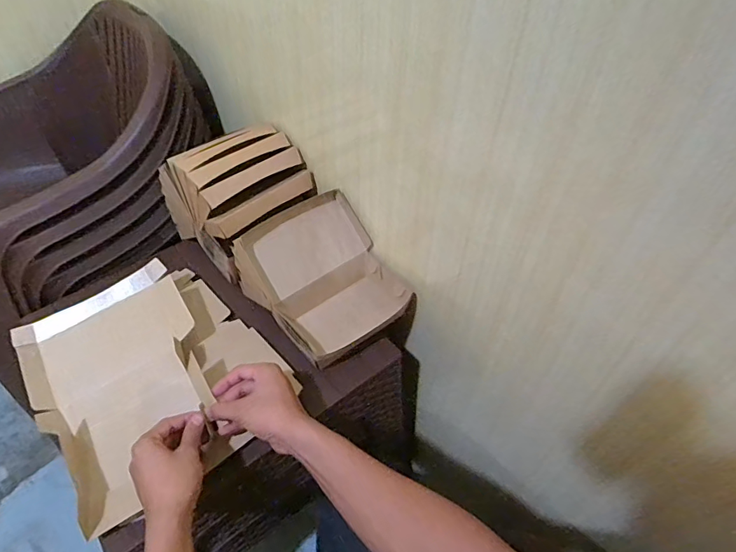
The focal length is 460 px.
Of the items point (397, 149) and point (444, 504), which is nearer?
point (444, 504)

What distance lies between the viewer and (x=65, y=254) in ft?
2.509

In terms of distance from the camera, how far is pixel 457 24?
17.46 inches

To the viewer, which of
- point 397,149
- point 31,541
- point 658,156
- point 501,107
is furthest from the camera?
point 31,541

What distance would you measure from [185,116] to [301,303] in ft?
1.368

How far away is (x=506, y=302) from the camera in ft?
1.894

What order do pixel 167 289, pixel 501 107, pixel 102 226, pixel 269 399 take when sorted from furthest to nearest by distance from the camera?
pixel 102 226 > pixel 167 289 > pixel 269 399 > pixel 501 107

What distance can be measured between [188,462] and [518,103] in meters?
0.486

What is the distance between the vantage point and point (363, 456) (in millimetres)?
488

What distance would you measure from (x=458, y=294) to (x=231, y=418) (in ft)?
1.100

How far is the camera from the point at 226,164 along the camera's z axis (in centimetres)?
69.5

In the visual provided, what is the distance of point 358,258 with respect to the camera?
756mm

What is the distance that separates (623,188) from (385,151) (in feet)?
0.950

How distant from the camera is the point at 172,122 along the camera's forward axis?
79.2 cm

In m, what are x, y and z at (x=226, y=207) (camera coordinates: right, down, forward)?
(-0.219, -0.106, 0.695)

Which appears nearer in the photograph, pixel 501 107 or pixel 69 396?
pixel 501 107

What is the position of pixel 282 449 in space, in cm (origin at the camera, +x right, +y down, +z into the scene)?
(-9.9, 19.7, 51.7)

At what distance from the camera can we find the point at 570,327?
518mm

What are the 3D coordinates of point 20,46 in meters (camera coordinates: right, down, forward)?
(-0.845, -0.558, 1.049)

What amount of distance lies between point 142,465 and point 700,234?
0.547 m

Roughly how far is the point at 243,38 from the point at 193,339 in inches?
19.24

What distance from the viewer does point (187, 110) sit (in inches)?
32.62
